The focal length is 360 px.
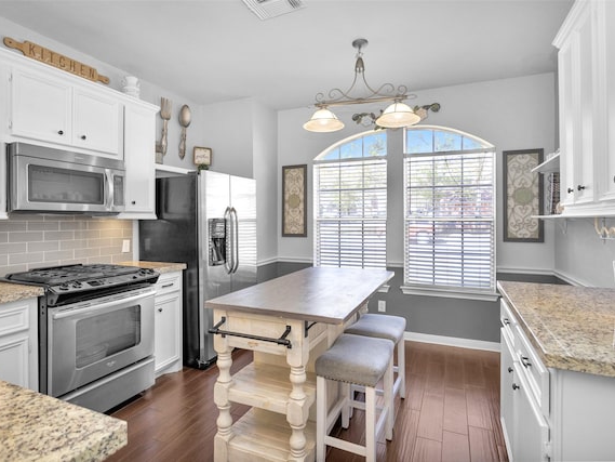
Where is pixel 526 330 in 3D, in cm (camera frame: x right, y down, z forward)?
(85, 39, 141)

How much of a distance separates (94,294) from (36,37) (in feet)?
6.85

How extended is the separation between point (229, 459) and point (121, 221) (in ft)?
7.87

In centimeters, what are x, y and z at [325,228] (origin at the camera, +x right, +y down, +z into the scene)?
(23, -3, 462)

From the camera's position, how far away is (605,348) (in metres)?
1.17

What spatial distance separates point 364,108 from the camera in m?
4.36

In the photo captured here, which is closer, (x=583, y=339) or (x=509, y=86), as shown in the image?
(x=583, y=339)

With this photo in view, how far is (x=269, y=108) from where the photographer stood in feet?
15.3

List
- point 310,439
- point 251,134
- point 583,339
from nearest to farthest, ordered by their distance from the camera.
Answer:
1. point 583,339
2. point 310,439
3. point 251,134

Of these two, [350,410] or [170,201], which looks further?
[170,201]

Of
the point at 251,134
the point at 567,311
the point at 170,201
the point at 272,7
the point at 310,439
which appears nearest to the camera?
the point at 567,311

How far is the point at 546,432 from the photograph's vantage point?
1224mm

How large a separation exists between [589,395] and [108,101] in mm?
3428

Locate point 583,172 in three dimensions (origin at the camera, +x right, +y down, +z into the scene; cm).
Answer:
(140, -30, 186)

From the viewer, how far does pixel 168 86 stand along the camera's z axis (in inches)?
152

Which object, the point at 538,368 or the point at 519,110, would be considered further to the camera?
the point at 519,110

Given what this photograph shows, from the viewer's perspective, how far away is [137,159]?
10.4ft

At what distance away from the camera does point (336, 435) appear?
231 cm

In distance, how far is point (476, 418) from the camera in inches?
99.8

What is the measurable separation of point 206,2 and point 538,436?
2976 millimetres

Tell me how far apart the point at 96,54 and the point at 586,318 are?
3.91 meters

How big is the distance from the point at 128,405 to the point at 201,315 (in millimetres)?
922

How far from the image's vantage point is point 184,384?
3.03m
